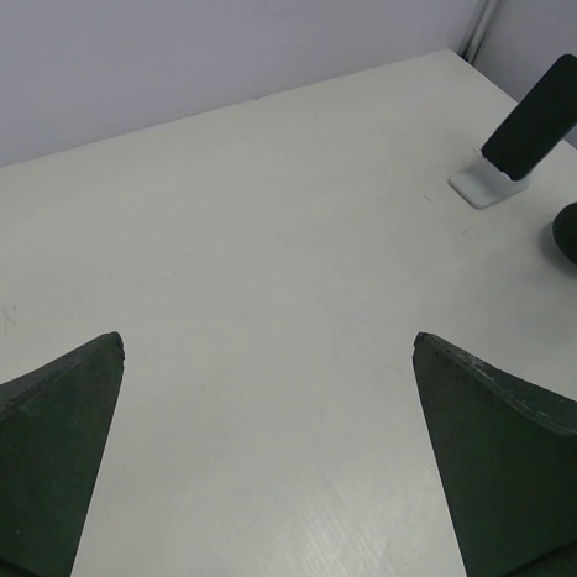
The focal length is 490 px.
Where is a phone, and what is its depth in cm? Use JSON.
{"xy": [571, 88], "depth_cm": 56.1}
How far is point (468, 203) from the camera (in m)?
0.655
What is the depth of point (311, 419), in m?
0.471
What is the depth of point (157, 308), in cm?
52.8
